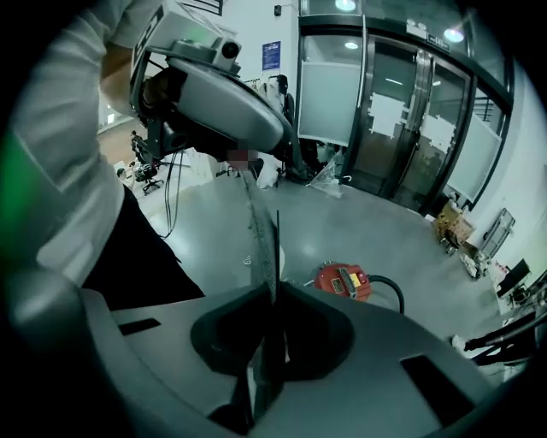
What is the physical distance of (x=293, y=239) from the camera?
47.80 inches

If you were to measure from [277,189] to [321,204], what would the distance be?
2.251 feet

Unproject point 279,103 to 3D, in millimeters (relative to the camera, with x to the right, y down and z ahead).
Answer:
(54, -1479, 1312)

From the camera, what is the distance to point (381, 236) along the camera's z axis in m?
1.220

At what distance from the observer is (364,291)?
0.457 m

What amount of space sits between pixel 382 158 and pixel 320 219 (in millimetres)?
1464

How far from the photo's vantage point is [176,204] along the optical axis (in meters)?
1.651

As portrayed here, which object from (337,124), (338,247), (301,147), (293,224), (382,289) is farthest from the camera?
(301,147)

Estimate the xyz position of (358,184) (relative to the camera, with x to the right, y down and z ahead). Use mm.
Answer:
(1447, -606, 1963)

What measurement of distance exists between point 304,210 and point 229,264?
1.036m

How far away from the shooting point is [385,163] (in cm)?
153.2

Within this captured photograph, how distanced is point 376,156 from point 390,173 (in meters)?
0.345

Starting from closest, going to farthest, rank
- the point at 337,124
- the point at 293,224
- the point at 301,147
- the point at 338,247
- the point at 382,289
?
1. the point at 382,289
2. the point at 338,247
3. the point at 293,224
4. the point at 337,124
5. the point at 301,147

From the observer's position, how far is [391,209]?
1.611 meters

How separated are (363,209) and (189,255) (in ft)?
7.061

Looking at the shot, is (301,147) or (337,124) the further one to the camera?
(301,147)

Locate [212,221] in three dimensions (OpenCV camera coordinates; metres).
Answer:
(-0.707, 0.029, 1.379)

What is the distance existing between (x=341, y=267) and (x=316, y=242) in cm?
64.6

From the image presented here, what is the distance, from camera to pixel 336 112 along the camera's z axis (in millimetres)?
1494

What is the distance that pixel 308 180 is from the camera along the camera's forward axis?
2011 mm

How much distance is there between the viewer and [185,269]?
94.0 centimetres
